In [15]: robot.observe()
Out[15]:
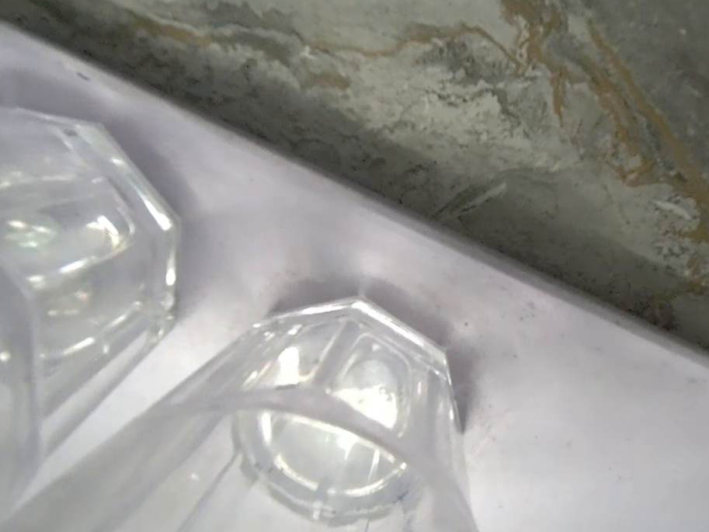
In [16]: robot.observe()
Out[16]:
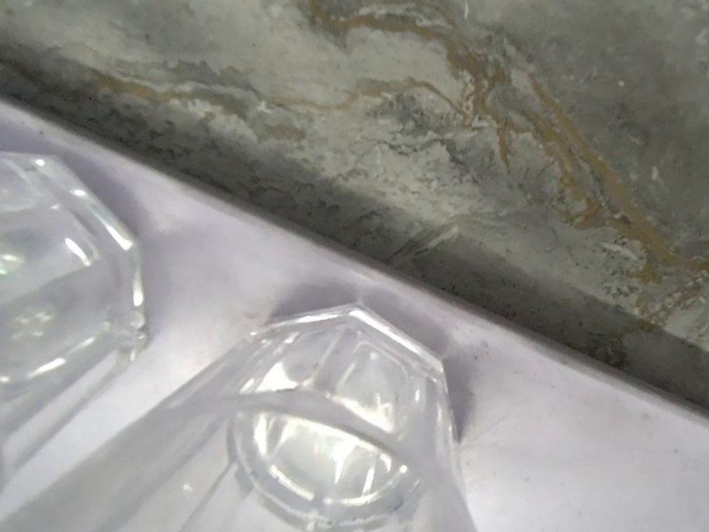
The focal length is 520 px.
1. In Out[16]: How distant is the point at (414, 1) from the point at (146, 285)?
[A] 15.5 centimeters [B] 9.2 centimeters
B
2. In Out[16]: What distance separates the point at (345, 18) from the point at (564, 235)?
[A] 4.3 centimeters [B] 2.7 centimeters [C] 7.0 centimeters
C
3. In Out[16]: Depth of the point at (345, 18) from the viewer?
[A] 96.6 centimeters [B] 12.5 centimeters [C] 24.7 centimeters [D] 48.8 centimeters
B
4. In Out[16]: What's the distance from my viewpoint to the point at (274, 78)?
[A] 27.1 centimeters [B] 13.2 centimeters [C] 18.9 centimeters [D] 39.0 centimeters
B
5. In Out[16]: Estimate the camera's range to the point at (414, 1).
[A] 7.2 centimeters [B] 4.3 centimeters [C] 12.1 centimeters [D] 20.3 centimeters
C
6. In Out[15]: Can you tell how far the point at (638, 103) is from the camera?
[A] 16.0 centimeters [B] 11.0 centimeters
B
